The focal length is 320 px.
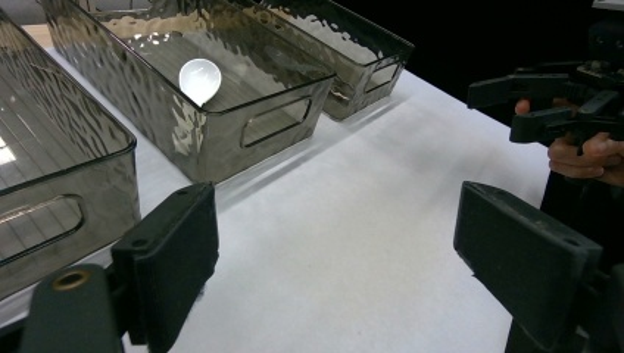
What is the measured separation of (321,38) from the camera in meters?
0.52

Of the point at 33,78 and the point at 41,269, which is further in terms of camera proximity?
the point at 33,78

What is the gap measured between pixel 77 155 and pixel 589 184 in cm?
46.8

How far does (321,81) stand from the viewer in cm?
28.6

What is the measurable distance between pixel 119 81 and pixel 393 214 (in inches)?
10.55

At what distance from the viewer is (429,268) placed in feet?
0.88

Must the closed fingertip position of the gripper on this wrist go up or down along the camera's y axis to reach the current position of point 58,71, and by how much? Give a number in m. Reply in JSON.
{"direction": "up", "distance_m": 0.074}

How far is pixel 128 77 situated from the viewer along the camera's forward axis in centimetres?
25.3

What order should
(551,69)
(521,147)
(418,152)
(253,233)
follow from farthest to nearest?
(521,147) > (418,152) > (551,69) > (253,233)

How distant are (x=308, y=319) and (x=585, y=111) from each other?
0.25 meters

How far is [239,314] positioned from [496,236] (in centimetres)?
16.9

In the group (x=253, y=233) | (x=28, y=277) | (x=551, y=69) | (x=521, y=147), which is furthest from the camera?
(x=521, y=147)

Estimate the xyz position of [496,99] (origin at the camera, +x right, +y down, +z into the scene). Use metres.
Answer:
(0.181, -0.076, 0.312)

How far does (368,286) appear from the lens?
240 mm

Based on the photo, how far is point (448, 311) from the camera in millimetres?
243

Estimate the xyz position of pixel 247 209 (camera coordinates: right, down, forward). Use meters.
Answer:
(-0.052, 0.027, 0.259)

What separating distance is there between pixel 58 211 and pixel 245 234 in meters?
0.12

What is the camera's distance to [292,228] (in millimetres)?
258

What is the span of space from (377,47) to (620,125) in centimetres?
31.8

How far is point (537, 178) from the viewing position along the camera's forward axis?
432 mm

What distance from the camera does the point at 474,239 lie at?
82 millimetres

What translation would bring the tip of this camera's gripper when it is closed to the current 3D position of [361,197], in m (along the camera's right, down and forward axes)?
(0.038, 0.013, 0.193)

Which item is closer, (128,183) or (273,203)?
(128,183)

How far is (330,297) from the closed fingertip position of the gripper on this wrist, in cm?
13.5

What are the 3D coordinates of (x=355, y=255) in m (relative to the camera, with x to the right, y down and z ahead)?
(0.035, 0.063, 0.256)

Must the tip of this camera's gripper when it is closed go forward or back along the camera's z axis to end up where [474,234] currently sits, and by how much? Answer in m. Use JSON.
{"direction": "back", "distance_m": 0.031}
